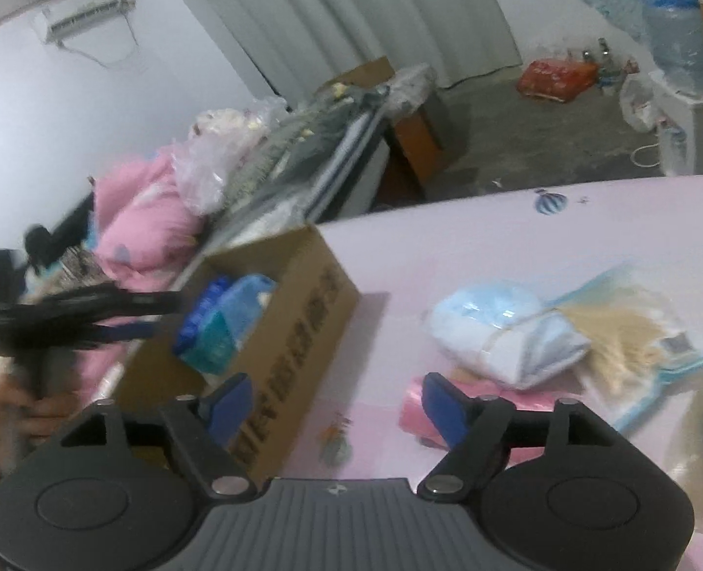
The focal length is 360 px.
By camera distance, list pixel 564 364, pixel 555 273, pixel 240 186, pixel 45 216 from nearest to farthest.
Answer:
pixel 564 364 < pixel 555 273 < pixel 240 186 < pixel 45 216

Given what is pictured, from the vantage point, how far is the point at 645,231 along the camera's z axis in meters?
0.269

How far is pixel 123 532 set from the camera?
0.038 m

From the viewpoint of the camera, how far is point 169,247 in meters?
0.673

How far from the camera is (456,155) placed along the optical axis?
155.7 cm

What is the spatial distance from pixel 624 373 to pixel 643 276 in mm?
95

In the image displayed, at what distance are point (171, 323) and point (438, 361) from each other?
1.105 ft

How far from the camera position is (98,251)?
68.8 cm

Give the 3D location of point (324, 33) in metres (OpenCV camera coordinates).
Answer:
(-0.194, -1.978, 2.360)

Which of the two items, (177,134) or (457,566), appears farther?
(177,134)

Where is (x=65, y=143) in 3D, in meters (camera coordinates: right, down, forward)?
(-1.924, -0.980, 1.774)

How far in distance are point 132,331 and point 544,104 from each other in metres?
1.955

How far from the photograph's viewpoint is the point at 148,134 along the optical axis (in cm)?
234.1

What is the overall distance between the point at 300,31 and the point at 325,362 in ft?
9.694

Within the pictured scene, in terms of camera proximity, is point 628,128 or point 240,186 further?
point 628,128

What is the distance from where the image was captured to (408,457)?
0.853ft

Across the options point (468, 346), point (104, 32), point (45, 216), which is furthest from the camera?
point (104, 32)

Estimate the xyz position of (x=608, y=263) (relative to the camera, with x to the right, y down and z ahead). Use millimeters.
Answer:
(237, -21, 276)

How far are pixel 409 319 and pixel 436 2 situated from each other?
2.591 meters

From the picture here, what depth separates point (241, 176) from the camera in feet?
2.453

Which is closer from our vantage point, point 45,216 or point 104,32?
point 45,216

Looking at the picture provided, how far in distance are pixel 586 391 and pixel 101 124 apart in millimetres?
2936

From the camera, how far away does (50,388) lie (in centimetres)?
21.1
